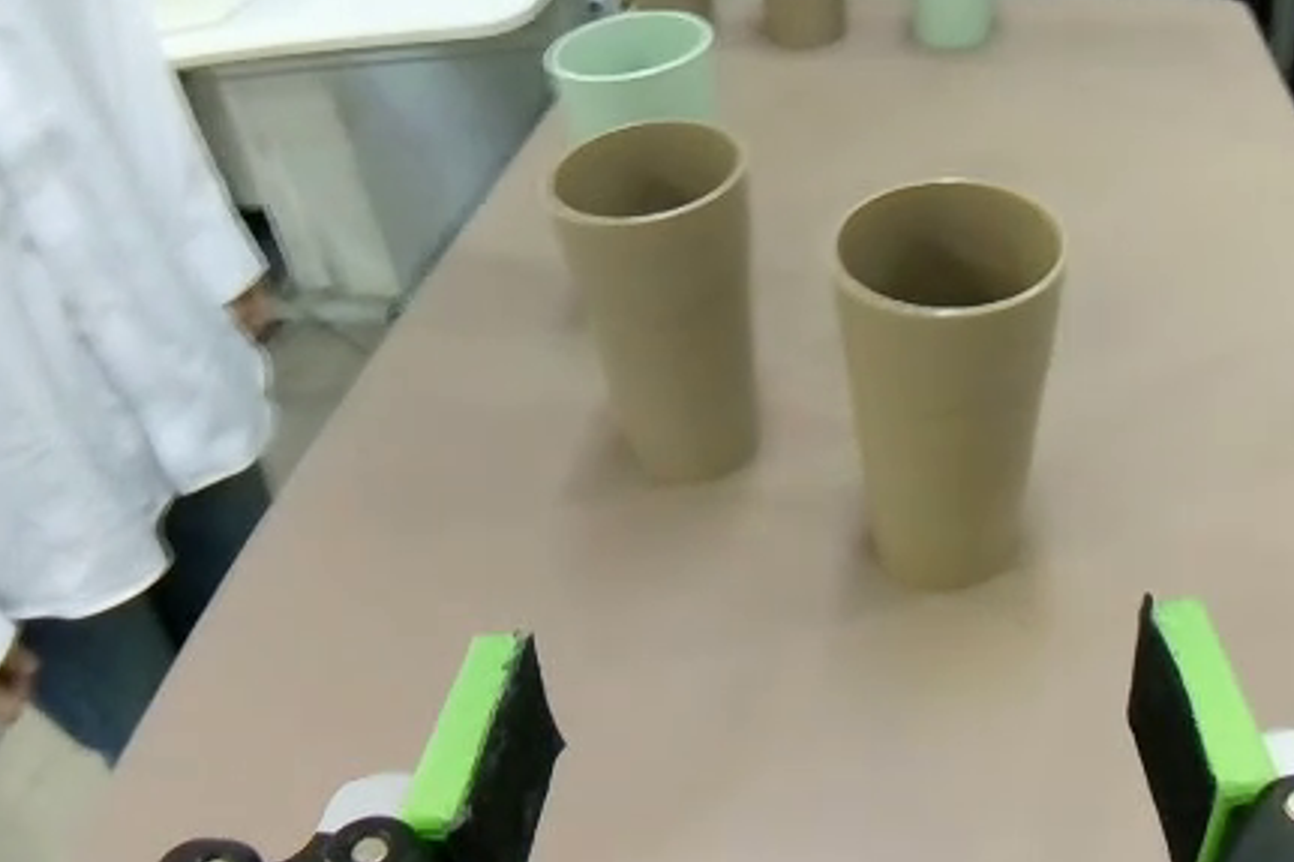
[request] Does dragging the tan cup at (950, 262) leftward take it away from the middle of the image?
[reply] No
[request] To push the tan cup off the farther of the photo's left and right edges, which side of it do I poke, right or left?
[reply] Right
